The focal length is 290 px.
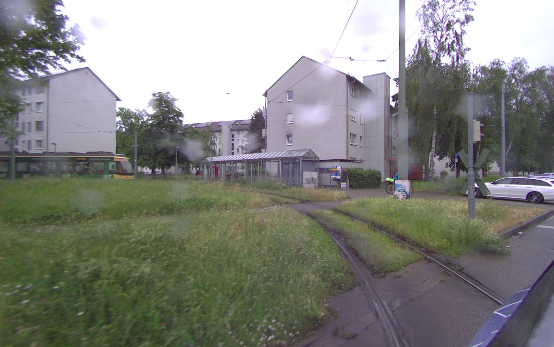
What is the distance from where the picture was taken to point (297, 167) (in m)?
24.4

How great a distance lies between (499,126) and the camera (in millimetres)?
31352

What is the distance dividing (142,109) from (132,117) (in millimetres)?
30514

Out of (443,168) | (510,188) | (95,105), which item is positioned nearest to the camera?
(510,188)

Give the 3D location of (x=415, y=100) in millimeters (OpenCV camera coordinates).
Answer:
(11264, -5297, 22674)

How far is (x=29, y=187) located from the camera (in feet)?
55.3

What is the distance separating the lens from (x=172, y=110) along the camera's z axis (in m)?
41.5

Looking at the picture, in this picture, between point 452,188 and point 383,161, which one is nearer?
point 452,188

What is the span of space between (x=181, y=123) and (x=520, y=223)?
143ft

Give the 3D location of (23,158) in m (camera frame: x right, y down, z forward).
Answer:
(-27.04, -1.22, 30.95)

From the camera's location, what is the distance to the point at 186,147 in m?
40.9

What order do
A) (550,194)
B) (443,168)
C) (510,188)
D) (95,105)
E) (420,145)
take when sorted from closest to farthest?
(550,194) < (510,188) < (420,145) < (95,105) < (443,168)

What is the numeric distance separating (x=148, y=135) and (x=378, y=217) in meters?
39.8

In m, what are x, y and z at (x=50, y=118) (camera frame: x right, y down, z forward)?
(-32.20, -7.25, 41.44)

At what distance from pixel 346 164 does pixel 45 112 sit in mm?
43548

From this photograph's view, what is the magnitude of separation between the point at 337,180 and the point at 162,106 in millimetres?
29709

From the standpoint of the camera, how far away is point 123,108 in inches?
2675

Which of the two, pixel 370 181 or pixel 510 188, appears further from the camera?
pixel 370 181

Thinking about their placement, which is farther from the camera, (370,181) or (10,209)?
(370,181)

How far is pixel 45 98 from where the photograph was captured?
41624mm

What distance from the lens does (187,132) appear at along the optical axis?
43274 mm

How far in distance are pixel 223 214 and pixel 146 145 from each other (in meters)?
37.4

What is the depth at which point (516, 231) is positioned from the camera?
24.9 feet
